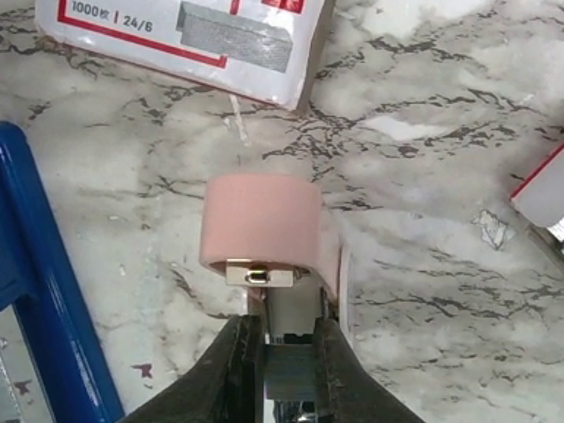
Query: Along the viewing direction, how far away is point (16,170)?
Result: About 18.2 centimeters
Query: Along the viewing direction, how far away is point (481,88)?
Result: About 16.2 centimeters
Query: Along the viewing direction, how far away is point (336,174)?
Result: About 17.4 centimeters
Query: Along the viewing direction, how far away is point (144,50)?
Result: About 15.8 centimeters
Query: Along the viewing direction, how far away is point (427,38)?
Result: About 16.1 centimeters
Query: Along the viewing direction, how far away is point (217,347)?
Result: About 12.0 centimeters
